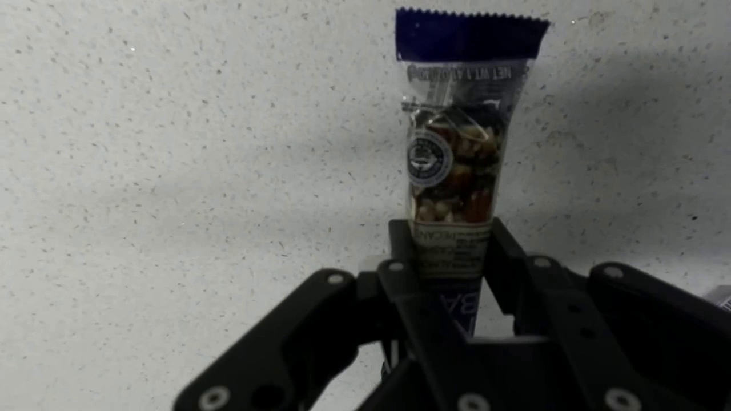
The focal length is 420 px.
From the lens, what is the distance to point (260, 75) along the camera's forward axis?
22.8 centimetres

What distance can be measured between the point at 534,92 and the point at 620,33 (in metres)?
0.05

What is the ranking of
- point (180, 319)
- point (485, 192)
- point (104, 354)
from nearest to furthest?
point (485, 192), point (180, 319), point (104, 354)

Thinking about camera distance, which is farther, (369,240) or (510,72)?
(369,240)

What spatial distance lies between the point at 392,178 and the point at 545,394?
0.18 m

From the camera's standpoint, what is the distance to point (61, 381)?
0.36 meters

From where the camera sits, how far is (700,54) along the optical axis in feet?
0.68

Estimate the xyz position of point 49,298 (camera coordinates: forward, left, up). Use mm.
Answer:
(317, 243, -74)

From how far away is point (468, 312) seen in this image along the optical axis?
0.16 meters

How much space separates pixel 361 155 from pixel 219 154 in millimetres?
86

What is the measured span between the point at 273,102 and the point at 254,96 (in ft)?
0.04

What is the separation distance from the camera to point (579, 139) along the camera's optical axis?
231 millimetres

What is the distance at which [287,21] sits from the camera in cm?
21.4

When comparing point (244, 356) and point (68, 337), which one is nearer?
point (244, 356)

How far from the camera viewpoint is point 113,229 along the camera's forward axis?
283 mm

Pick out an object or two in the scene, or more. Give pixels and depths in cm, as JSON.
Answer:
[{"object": "granola bar", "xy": [457, 170], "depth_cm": 13.3}]

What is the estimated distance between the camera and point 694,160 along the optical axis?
0.23 m

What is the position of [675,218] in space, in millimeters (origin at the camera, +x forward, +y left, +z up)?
(248, -182, -11)
